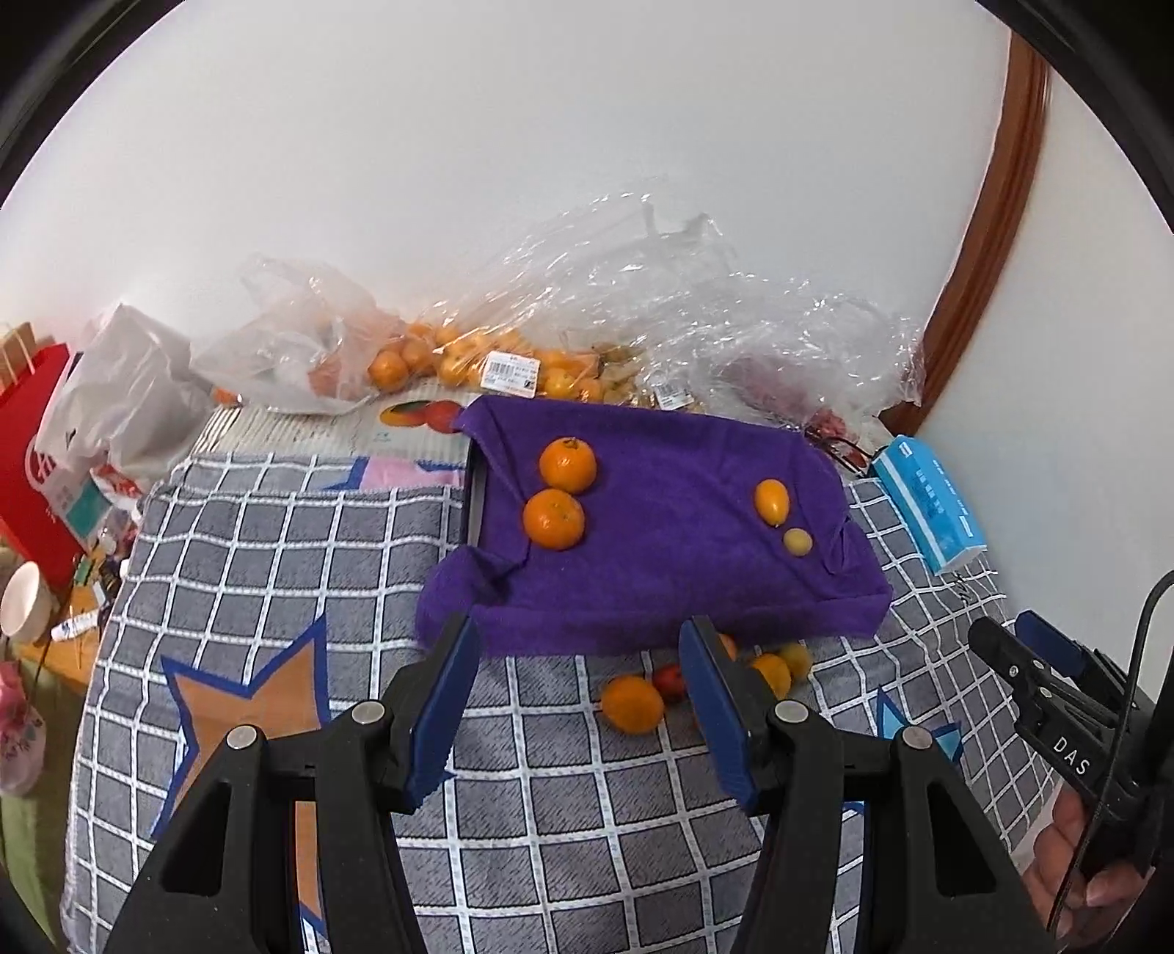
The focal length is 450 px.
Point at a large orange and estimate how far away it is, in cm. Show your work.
Location: (552, 514)
Opposite edges: (522, 519), (584, 519)
Size in pixels = 584 - 522 = 62 px
Real size: about 4.1 cm
Distance = focal length * real size / size in pixels = 450 * 4.1 / 62 = 29.8 cm
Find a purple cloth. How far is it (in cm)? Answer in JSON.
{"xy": [674, 544], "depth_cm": 33.4}
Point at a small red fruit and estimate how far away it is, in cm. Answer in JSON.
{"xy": [666, 677], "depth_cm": 24.9}
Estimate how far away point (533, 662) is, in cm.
25.7
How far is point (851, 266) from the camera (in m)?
0.452
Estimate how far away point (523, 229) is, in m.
0.397
